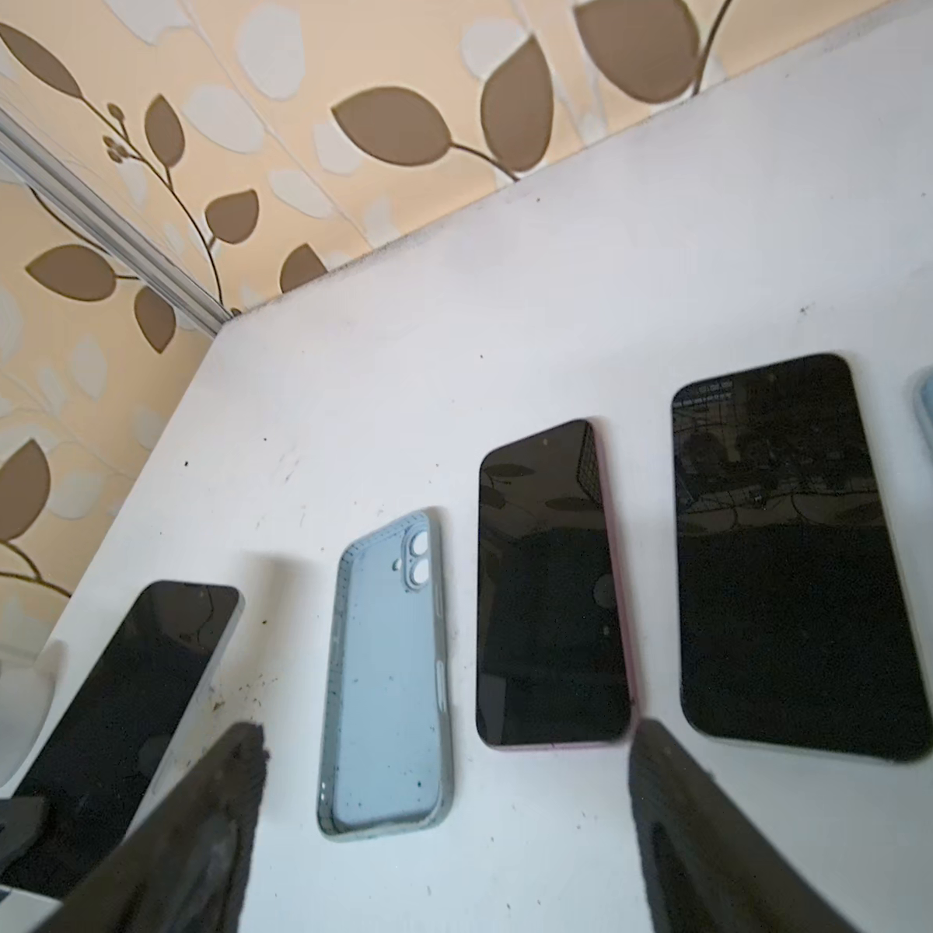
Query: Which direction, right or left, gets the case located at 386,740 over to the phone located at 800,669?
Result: right
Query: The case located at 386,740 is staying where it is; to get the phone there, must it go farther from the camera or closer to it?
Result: farther
